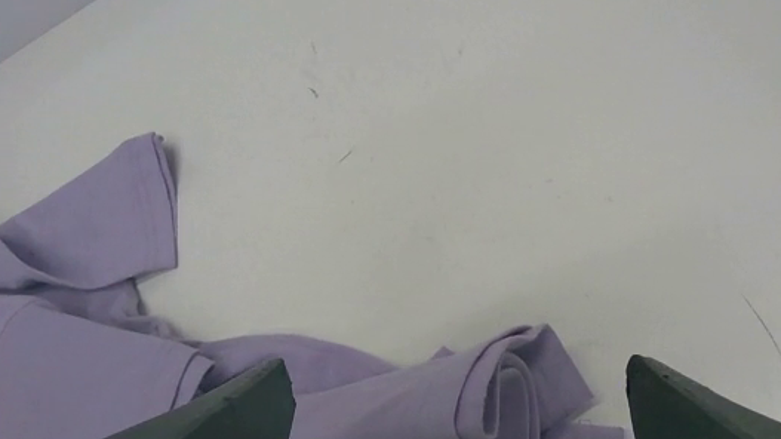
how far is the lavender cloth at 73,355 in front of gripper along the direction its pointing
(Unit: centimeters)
approximately 10.4 cm
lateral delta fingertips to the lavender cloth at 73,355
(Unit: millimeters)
left by 223 mm
